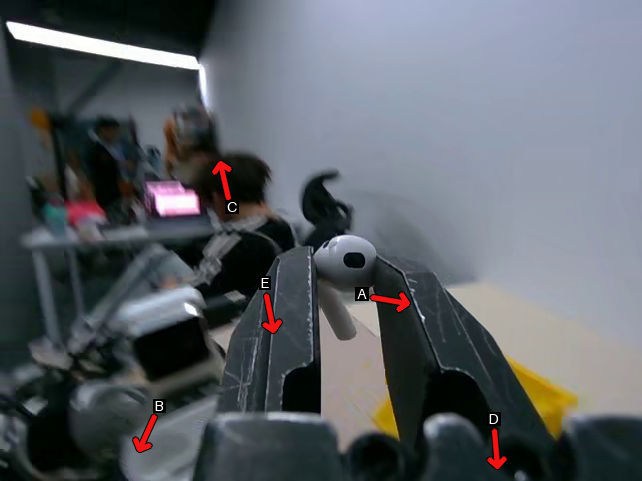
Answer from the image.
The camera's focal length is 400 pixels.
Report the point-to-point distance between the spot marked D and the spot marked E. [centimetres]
3.6cm
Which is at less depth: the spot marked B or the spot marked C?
the spot marked B
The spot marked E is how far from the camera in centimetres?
6.5cm
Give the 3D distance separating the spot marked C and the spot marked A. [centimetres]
96.9cm
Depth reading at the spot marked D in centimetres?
4.8cm
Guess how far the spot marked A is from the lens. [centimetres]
7.2cm
